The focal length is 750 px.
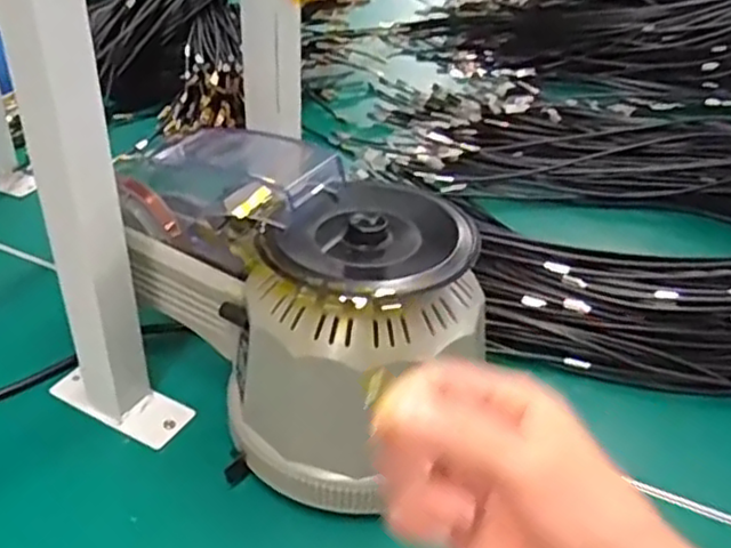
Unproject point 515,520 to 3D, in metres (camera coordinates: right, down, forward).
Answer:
(0.051, 0.084, 0.258)

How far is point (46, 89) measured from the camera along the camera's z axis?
352mm

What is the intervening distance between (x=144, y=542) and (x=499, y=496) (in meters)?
0.238

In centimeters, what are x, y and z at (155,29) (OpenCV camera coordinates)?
(-25.4, -29.6, 90.5)

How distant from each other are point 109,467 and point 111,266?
5.04 inches

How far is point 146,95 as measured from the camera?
0.897 meters

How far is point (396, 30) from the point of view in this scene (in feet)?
4.023

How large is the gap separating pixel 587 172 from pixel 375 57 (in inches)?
14.26

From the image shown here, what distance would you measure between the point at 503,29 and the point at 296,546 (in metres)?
0.894

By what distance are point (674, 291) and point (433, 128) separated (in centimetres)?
37.8

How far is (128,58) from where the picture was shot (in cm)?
89.3

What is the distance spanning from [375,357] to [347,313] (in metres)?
0.026

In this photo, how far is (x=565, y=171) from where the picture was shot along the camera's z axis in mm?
788

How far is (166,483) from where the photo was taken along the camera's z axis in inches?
17.30

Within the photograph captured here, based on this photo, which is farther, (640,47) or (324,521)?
(640,47)

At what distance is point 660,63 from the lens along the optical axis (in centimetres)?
99.1

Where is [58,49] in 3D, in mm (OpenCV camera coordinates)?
(-143, -105, 346)

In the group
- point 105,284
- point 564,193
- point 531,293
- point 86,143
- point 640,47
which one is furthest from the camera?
point 640,47

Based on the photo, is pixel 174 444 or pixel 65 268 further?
pixel 174 444

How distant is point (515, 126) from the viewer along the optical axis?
2.704ft

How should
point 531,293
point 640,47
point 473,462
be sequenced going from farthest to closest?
1. point 640,47
2. point 531,293
3. point 473,462

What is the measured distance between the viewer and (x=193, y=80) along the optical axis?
84.6 cm

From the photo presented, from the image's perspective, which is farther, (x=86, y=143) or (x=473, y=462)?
(x=86, y=143)
